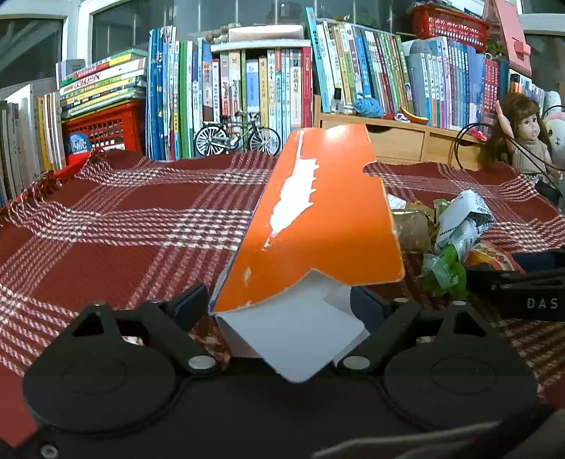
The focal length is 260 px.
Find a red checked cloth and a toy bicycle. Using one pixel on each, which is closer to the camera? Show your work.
Red checked cloth: at (136, 228), depth ≈ 24.9 cm
Toy bicycle: at (214, 139), depth ≈ 50.7 cm
Compare the depths: 24.9 < 50.7
Closer to the camera: red checked cloth
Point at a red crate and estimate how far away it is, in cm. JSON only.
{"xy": [432, 21], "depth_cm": 41.4}
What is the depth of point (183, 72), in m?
0.456
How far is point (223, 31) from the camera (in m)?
0.453
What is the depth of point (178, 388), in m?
0.048
